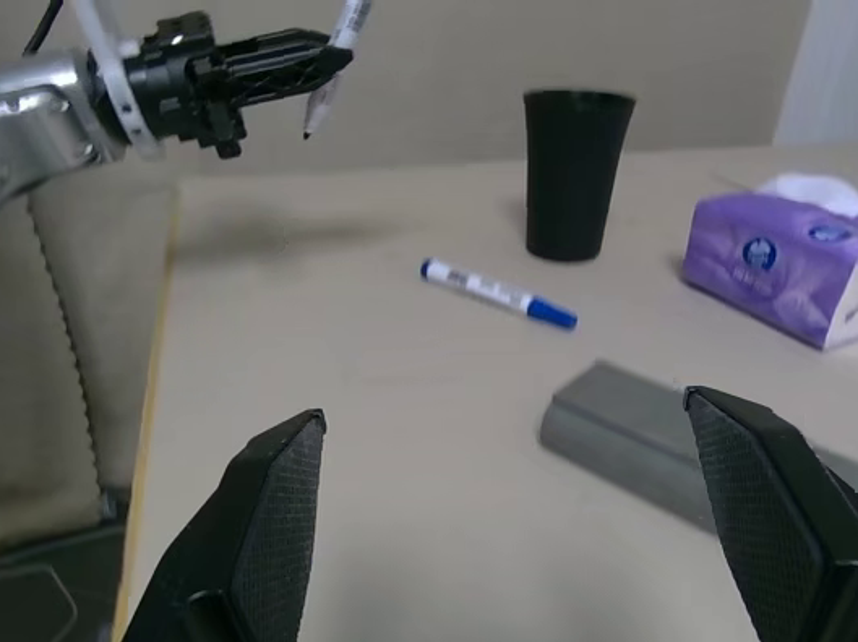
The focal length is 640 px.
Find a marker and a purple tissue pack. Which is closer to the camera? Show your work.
Marker: pixel (482, 287), depth ~ 43.7 cm
Purple tissue pack: pixel (834, 279), depth ~ 36.7 cm
Depths: 36.7 < 43.7
Closer to the camera: purple tissue pack
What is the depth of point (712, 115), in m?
1.232
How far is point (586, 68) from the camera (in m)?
1.096
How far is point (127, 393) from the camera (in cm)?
122.2
